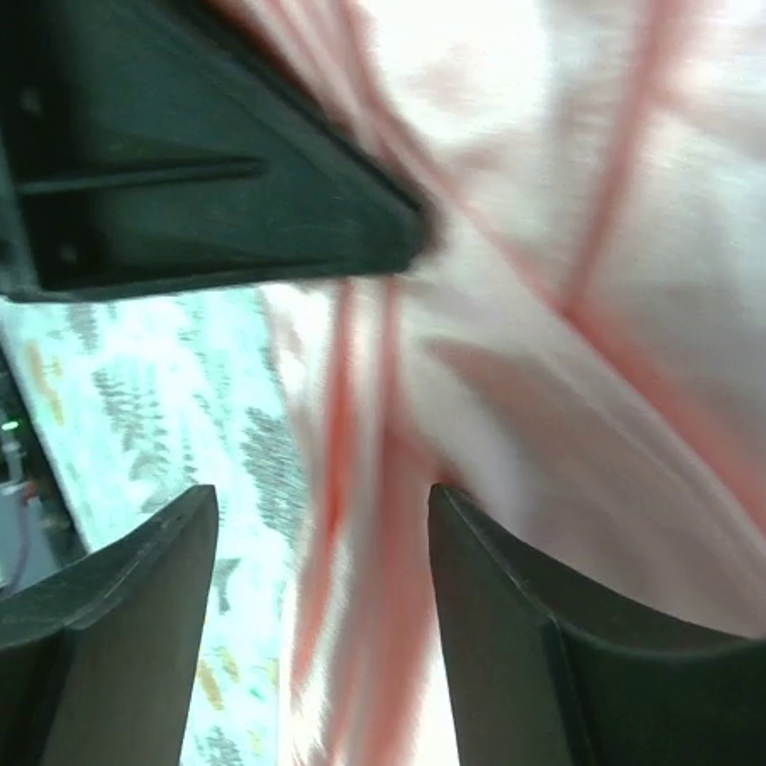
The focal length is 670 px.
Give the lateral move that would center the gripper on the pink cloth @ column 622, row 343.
5.5 cm right.
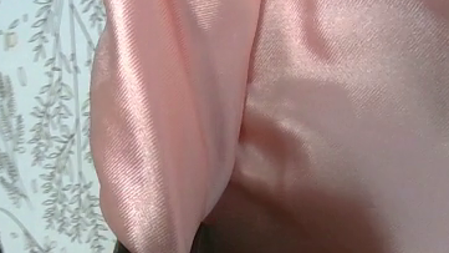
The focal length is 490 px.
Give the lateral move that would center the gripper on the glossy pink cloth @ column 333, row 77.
3.9 cm right.
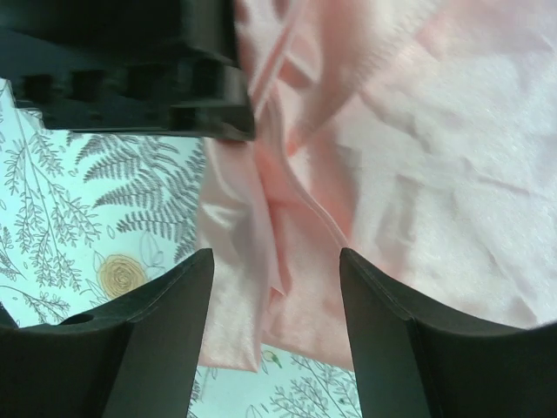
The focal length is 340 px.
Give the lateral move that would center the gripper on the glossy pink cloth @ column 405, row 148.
6.7 cm right.
